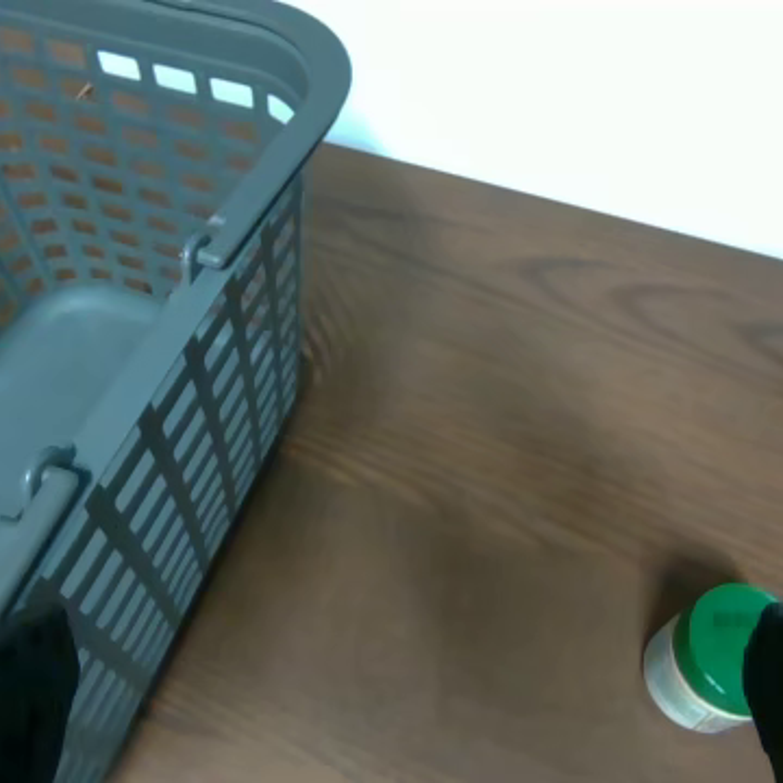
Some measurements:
The large grey plastic basket at [249, 66], left of the hand or right of it?
Left.
how far forward along the gripper's pointing direction is the large grey plastic basket at [249, 66] relative to the finger tips
32.1cm.
Up or down, and how much, to bring the fingers in line with the large grey plastic basket at [249, 66] in the wrist camera picture?
Up by 6.4cm.
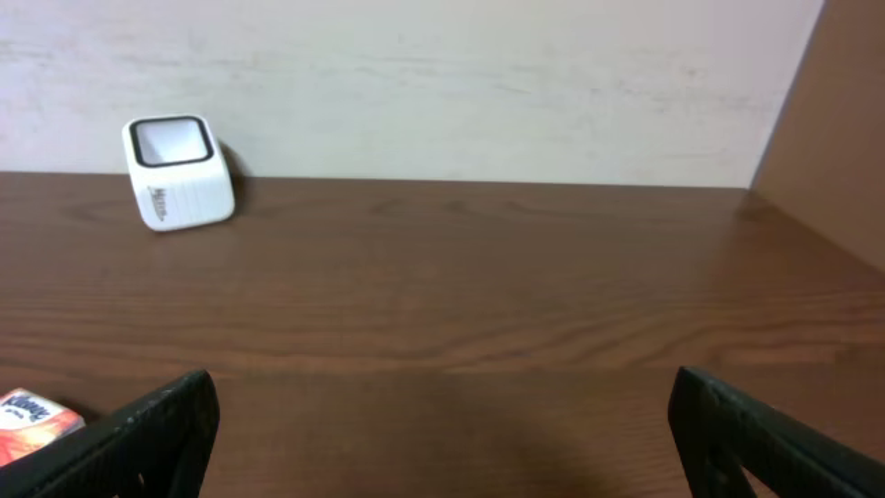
The packet at [35, 421], left of the hand or right of it?
Left.
how far forward along the gripper's pointing direction is the packet at [35, 421] relative to the finger tips
10.0cm.
Up or down, and how much, to bring the fingers in line with the packet at [35, 421] in the wrist camera picture?
Down by 10.8cm.
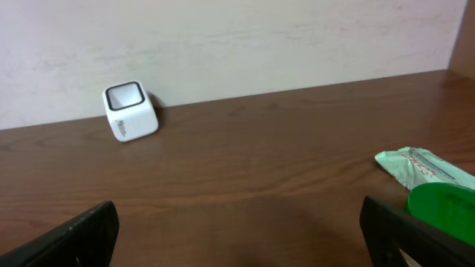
The green-lidded jar at [445, 211], left of the hand or right of it?
Right.
how far forward along the gripper's pointing direction is the green-lidded jar at [445, 211] relative to the finger tips
7.0cm.
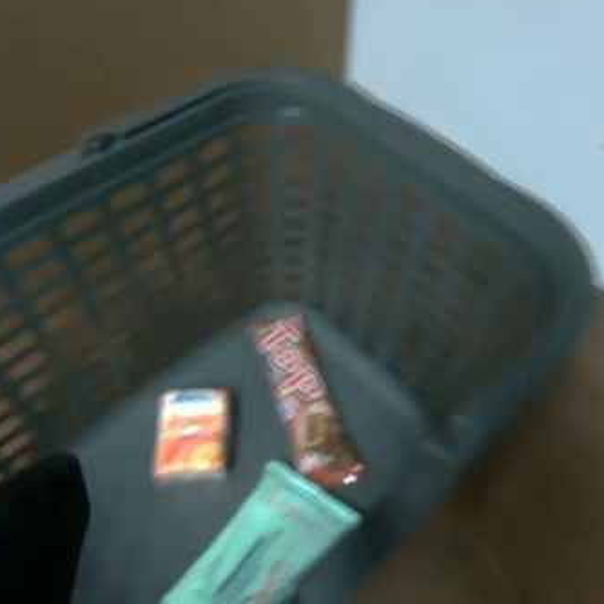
The candy bar, left of the hand or right of it?
Left.
how far forward along the gripper's pointing direction is the orange packet relative to the finger tips
30.3cm.
